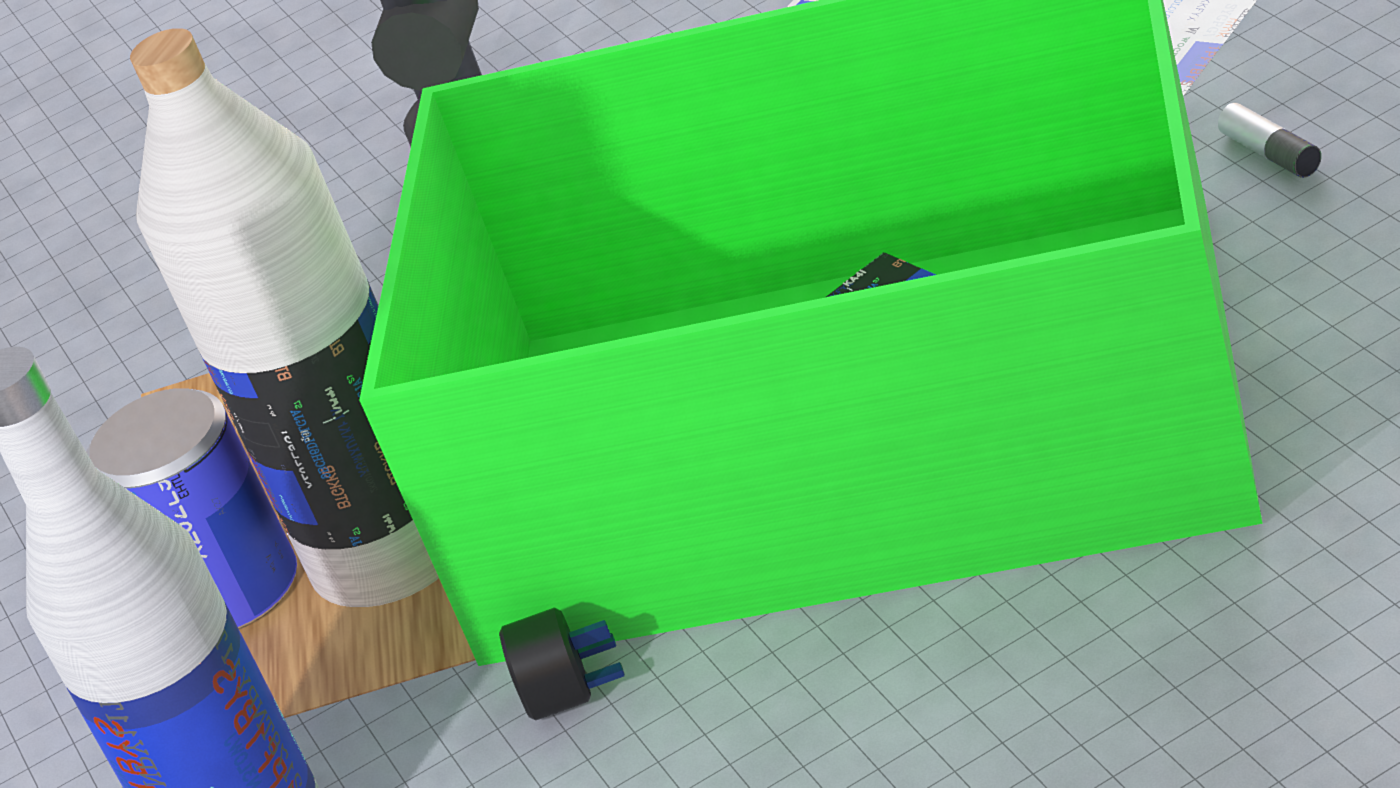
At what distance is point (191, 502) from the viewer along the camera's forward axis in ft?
4.688

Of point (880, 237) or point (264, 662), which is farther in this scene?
point (880, 237)

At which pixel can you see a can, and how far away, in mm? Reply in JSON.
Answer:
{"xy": [202, 492], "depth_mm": 1430}

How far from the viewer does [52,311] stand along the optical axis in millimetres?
1777

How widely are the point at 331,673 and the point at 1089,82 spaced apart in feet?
1.596

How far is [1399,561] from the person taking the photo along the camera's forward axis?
4.245ft

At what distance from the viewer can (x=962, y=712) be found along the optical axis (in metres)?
1.296

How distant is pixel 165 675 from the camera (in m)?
1.219

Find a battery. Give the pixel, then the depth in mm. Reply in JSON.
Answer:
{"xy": [1269, 140], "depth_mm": 1539}

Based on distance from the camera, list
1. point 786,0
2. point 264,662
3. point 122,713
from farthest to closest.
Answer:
point 786,0 → point 264,662 → point 122,713

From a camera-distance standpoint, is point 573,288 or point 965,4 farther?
point 573,288

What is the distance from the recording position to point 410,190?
4.714ft

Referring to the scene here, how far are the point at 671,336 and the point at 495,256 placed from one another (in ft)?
1.005

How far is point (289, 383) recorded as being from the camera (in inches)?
54.33

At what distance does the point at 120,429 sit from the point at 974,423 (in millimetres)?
438

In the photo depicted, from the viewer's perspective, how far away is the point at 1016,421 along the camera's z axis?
4.276 feet

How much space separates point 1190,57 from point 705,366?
487 mm

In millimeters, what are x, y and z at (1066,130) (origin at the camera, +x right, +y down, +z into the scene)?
(190, -137, 1507)

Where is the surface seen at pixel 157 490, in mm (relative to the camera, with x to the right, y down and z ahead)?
(-265, 47, 1420)
